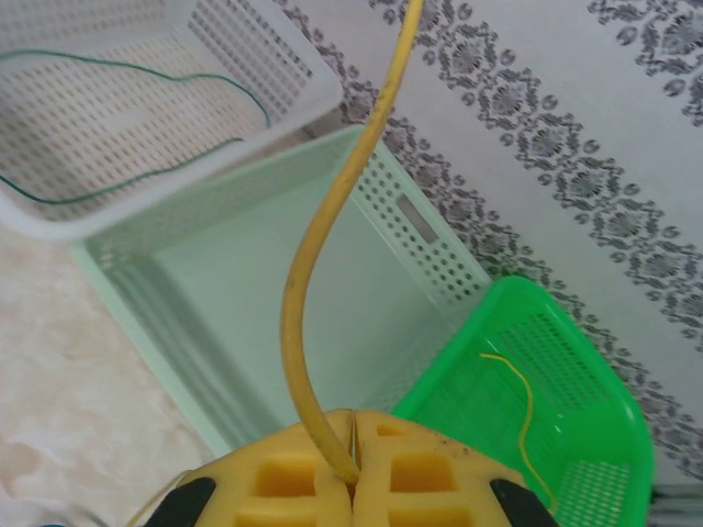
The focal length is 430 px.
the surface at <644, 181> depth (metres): 0.41
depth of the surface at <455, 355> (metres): 0.40
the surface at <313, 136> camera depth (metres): 0.58
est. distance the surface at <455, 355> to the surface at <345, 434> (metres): 0.34
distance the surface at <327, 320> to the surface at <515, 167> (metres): 0.26
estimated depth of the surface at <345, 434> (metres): 0.08
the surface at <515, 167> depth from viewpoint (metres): 0.47
